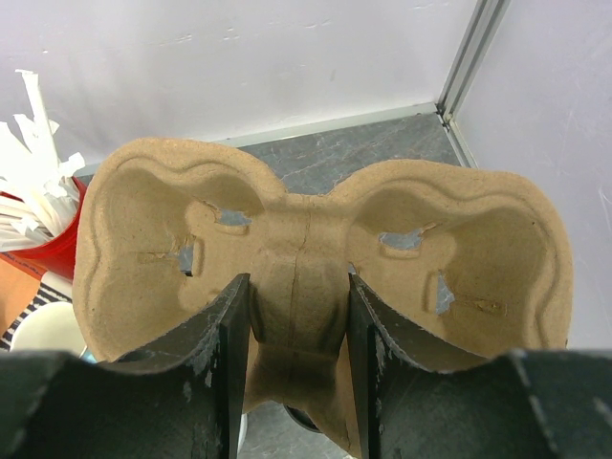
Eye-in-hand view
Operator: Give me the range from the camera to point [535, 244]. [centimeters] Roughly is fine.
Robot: 14 centimeters, roughly.
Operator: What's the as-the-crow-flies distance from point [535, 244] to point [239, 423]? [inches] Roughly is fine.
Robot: Around 5 inches, point to point.
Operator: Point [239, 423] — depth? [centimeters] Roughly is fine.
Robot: 10 centimeters, roughly.
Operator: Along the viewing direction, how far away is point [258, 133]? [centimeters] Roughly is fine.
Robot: Approximately 65 centimeters.
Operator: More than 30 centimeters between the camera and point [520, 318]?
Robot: no
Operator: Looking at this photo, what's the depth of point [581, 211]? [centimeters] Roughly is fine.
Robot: Looks like 45 centimeters.
